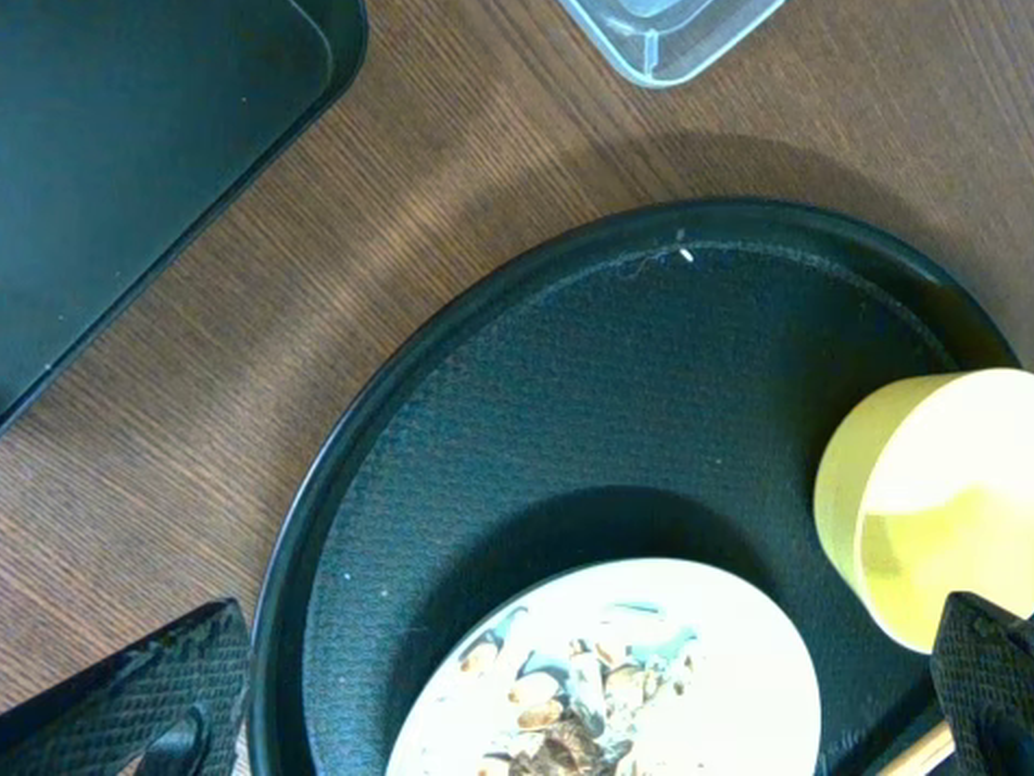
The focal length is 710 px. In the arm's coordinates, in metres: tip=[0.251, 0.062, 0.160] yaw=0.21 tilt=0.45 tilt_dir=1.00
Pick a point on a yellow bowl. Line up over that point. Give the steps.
Yellow bowl: at (952, 483)
Where the gripper would land: (444, 412)
Offset right in the picture ≈ 0.229 m
Offset up in the picture ≈ -0.044 m
Picture right, in the arm's axes = (cos(yaw), sin(yaw)) = (cos(0.21), sin(0.21)) = (0.978, 0.208)
Picture up, in the arm's axes = (-sin(yaw), cos(yaw)) = (-0.208, 0.978)
Move = offset right × picture right + offset up × picture up = 0.229 × (0.978, 0.208) + (-0.044) × (-0.208, 0.978) = (0.233, 0.005) m
Goal = tip + move = (0.251, 0.062) + (0.233, 0.005) = (0.484, 0.067) m
Distance to move = √(0.233² + 0.005²) = 0.233 m
Already lined up (within 0.02 m)? 0.233 ≥ 0.02, so no
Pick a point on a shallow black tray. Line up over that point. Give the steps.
Shallow black tray: at (103, 109)
Where the gripper would land: (444, 412)
Offset right in the picture ≈ -0.098 m
Offset up in the picture ≈ 0.098 m
Picture right, in the arm's axes = (cos(yaw), sin(yaw)) = (cos(0.21), sin(0.21)) = (0.978, 0.208)
Picture up, in the arm's axes = (-sin(yaw), cos(yaw)) = (-0.208, 0.978)
Move = offset right × picture right + offset up × picture up = -0.098 × (0.978, 0.208) + 0.098 × (-0.208, 0.978) = (-0.116, 0.075) m
Goal = tip + move = (0.251, 0.062) + (-0.116, 0.075) = (0.135, 0.137) m
Distance to move = √((-0.116)² + 0.075²) = 0.138 m
Already lined up (within 0.02 m)? 0.138 ≥ 0.02, so no
